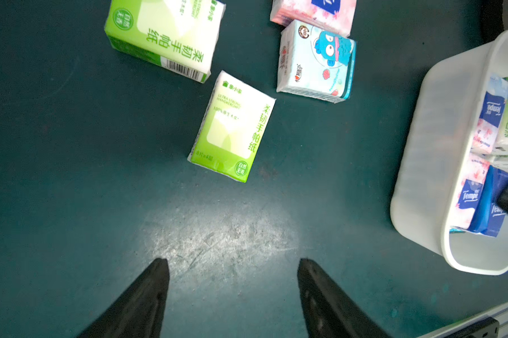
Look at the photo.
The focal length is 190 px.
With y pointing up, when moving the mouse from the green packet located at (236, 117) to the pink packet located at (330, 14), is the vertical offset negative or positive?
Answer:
positive
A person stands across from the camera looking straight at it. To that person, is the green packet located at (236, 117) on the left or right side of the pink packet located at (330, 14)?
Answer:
right
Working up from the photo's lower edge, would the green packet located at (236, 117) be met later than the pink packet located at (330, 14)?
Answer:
no
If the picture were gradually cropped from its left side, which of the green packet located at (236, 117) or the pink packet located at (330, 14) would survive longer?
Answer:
the pink packet
